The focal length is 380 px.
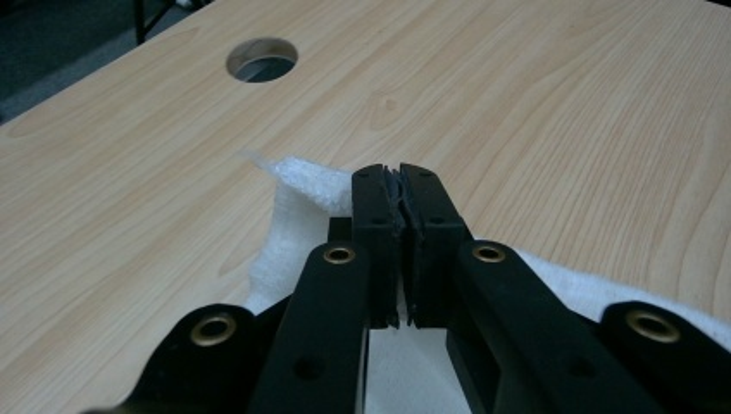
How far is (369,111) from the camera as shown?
0.230 meters

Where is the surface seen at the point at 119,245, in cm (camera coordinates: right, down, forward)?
(-12.1, 1.9, 18.3)

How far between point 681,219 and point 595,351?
18.6 cm

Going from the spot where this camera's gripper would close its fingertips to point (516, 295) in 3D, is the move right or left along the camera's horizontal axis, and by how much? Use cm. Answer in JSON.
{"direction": "right", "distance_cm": 2.1}

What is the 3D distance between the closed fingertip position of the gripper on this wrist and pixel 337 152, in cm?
11.0

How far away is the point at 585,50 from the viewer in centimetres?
25.9

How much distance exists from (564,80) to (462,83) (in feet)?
0.220

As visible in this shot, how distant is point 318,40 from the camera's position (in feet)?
0.878

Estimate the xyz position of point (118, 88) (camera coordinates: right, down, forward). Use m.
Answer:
(-0.163, -0.078, 0.244)

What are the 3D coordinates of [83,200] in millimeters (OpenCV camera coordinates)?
(-150, -3, 197)

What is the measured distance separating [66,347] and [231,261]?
0.075 meters

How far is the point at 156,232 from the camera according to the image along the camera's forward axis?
187 mm

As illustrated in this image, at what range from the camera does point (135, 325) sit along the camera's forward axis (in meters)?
0.162

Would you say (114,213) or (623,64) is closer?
(114,213)

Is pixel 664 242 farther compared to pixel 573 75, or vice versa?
pixel 573 75

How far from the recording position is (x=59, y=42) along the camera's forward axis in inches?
54.57

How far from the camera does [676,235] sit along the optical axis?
7.17 inches

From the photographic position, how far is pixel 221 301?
0.168m

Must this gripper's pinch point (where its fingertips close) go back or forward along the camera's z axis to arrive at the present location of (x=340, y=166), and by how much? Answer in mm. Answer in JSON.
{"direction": "forward", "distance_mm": 100}

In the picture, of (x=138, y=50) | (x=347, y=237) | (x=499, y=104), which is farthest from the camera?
(x=138, y=50)

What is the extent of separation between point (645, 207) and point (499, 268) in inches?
6.62

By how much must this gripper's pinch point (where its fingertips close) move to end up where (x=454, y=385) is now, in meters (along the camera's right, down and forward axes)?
(0.030, 0.075, 0.040)

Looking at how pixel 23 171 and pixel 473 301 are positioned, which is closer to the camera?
pixel 473 301

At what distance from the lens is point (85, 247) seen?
7.20 inches

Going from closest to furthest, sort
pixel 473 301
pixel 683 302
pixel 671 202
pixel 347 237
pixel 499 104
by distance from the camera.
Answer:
pixel 473 301 < pixel 347 237 < pixel 683 302 < pixel 671 202 < pixel 499 104

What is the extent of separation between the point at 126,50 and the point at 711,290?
1689 millimetres

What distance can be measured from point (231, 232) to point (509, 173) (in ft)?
0.488
